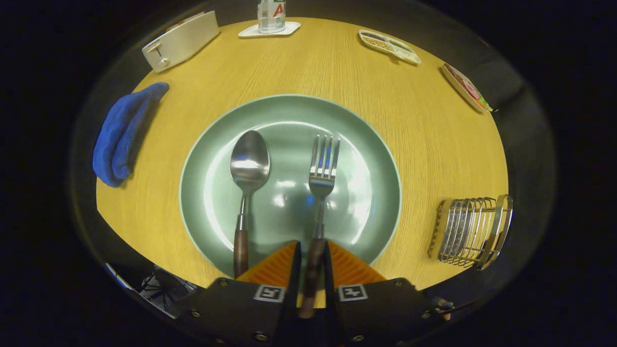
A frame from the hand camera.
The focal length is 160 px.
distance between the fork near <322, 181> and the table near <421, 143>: 6.2 inches.
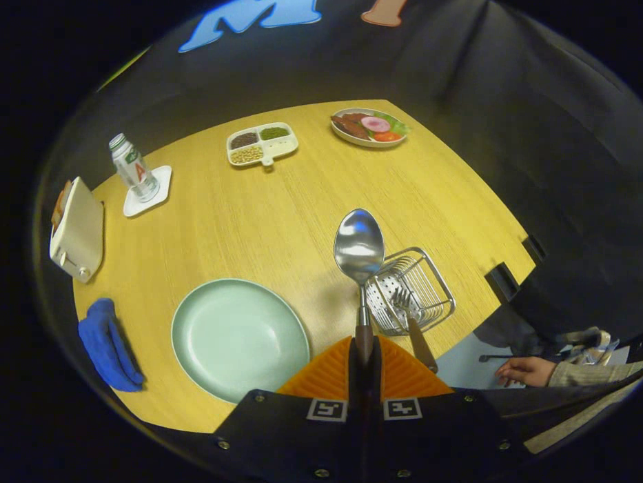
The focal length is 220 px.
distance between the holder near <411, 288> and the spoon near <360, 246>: 7.9 inches.
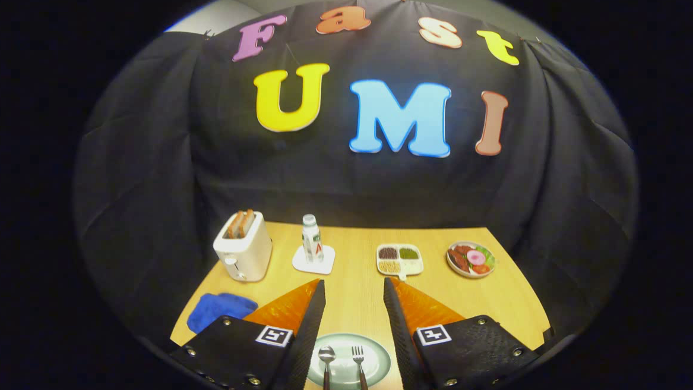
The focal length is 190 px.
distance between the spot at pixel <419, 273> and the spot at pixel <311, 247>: 13.6 inches.
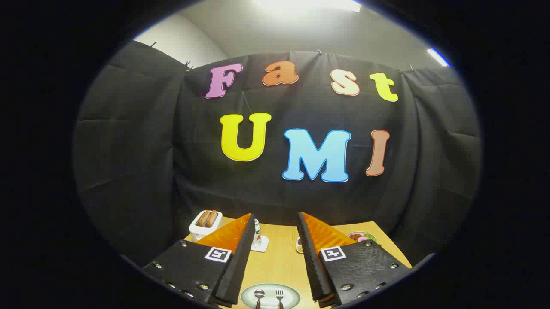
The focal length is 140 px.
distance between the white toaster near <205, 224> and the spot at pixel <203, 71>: 40.6 inches.
